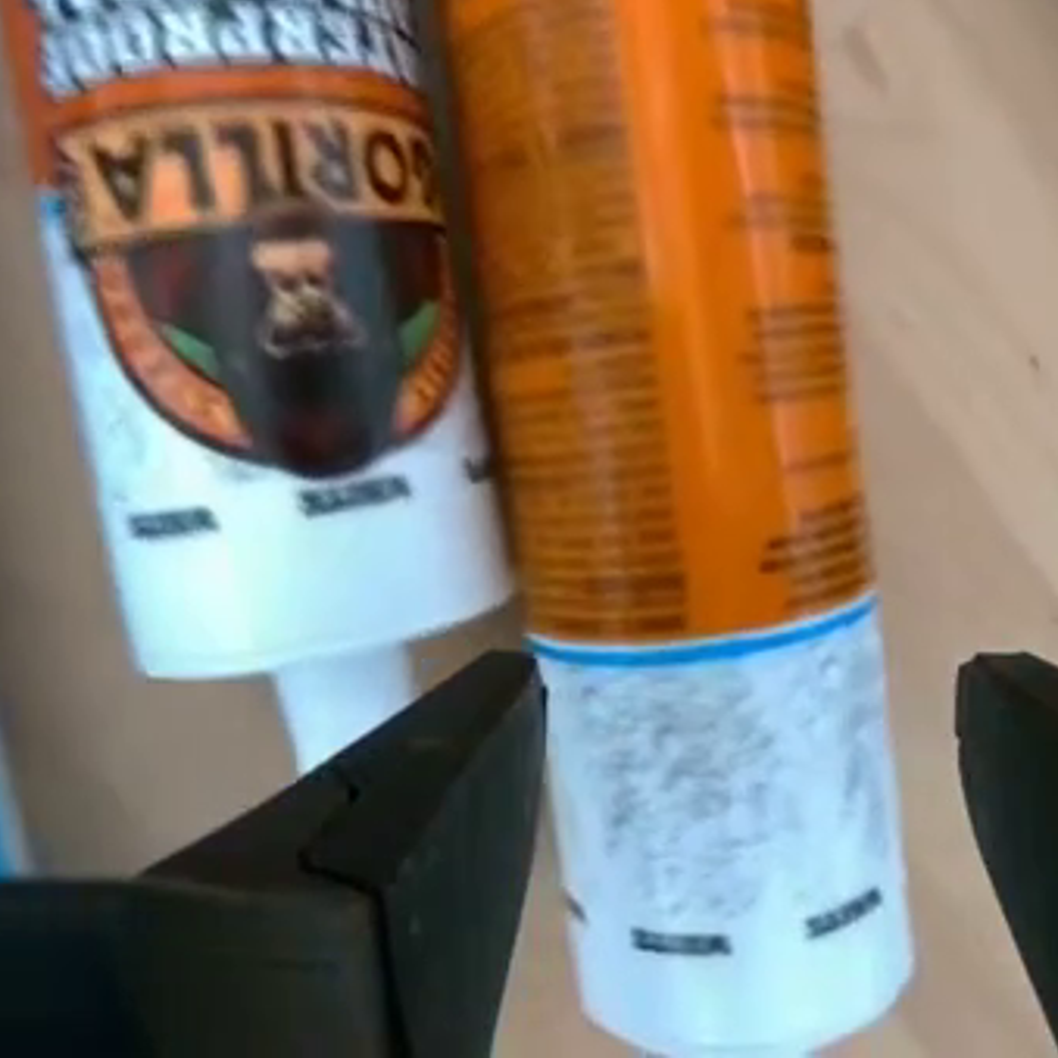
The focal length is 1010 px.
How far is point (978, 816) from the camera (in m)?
0.10
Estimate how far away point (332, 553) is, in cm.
11.0
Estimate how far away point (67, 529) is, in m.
0.14
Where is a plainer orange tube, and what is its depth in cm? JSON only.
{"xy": [628, 39], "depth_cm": 10.7}
